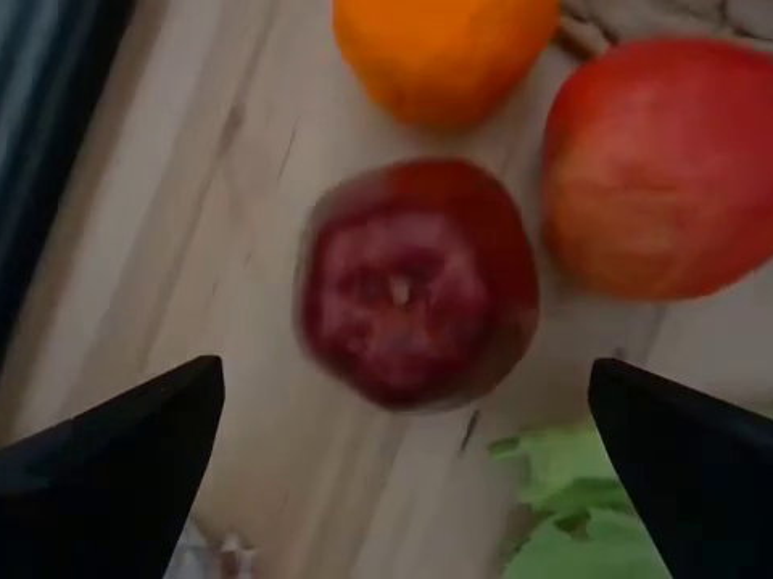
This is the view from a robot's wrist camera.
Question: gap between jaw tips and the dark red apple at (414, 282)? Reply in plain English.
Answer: The distance separating the dark red apple at (414, 282) from the fingertips is 0.9 in.

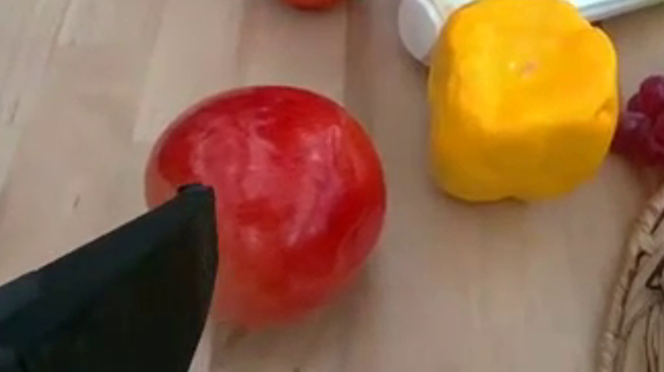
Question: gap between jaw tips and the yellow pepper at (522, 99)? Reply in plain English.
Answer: The distance separating the yellow pepper at (522, 99) from the fingertips is 5.1 in.

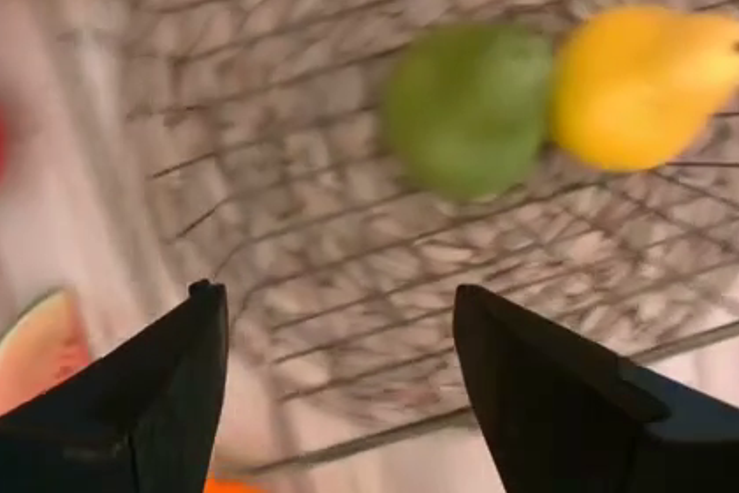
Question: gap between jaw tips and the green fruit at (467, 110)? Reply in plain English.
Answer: The distance separating the green fruit at (467, 110) from the fingertips is 5.7 in.

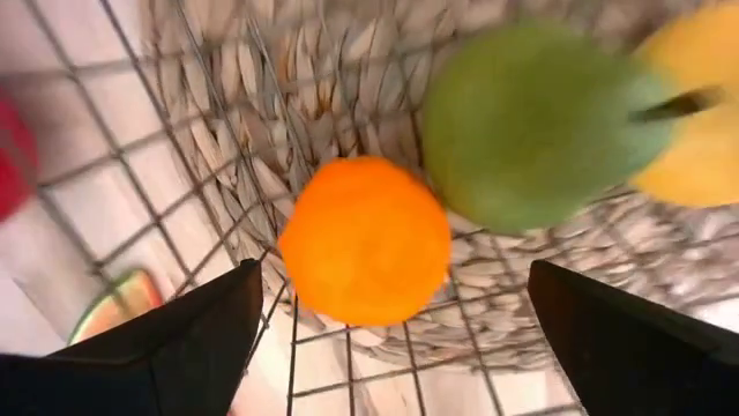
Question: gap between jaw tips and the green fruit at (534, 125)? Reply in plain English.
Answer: The distance separating the green fruit at (534, 125) from the fingertips is 2.5 in.

